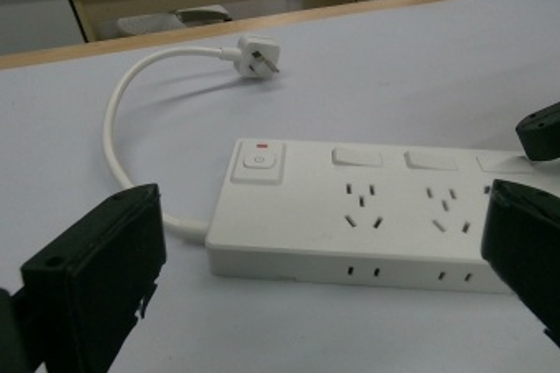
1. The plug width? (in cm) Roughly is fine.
Approx. 3 cm.
